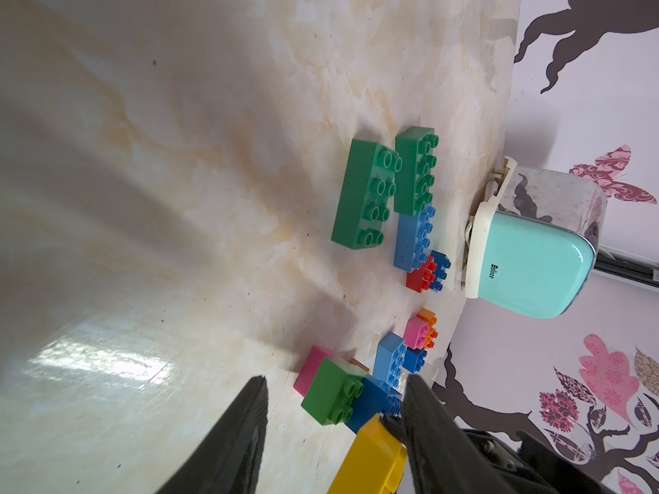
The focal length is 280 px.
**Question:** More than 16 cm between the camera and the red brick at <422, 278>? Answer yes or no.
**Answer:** yes

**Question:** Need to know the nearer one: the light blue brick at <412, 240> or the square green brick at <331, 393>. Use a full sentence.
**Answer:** Of the light blue brick at <412, 240> and the square green brick at <331, 393>, the shallower in depth is the square green brick.

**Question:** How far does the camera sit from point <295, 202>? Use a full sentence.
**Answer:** The camera is separated from point <295, 202> by 14.6 cm.

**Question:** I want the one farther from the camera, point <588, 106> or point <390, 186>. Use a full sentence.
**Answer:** Comparing point <390, 186> and point <588, 106>, the more distant object is point <588, 106>.

